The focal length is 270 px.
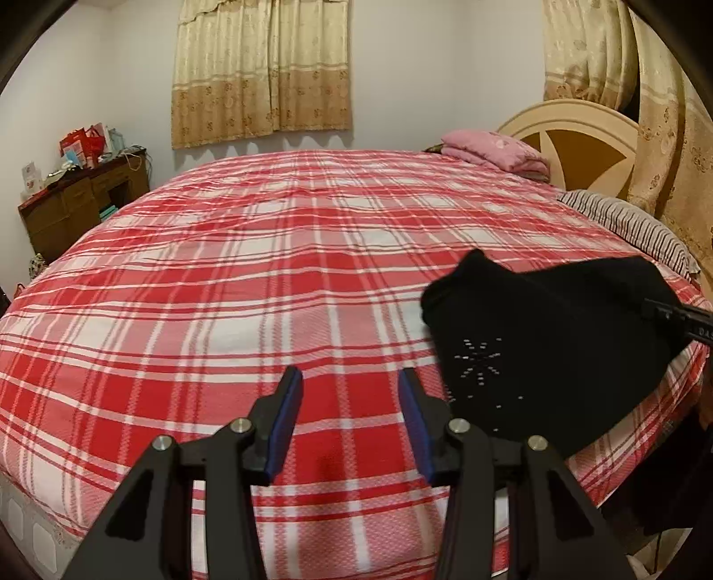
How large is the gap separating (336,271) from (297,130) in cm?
209.2

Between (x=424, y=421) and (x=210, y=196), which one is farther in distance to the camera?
(x=210, y=196)

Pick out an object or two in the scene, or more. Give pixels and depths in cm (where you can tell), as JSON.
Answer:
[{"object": "headboard", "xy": [574, 133]}, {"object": "folded pink blanket", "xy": [493, 149], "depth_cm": 102.3}, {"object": "pants", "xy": [548, 348]}, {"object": "cluttered wooden desk", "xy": [84, 196]}, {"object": "striped pillow", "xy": [624, 223]}]

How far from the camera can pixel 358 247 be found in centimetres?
32.5

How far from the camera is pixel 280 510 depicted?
0.385 ft

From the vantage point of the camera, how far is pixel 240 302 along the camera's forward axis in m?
0.236

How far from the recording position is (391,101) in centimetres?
177.1

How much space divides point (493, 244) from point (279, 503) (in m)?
0.399

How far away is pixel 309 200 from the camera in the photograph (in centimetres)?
47.3

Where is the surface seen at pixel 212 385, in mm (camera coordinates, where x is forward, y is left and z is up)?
(172, 98, -58)

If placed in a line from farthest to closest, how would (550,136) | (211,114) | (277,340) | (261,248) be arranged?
(211,114) > (550,136) > (261,248) > (277,340)

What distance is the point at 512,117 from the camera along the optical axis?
1.211m

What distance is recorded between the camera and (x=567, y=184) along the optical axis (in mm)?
959

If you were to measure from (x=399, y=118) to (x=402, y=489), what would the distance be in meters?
2.436

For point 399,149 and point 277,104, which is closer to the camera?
point 277,104

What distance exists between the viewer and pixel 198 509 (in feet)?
0.346

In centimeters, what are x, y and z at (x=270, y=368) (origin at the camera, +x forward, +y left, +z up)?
(18.8, 5.6, -4.7)

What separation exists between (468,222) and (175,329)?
1.466 ft
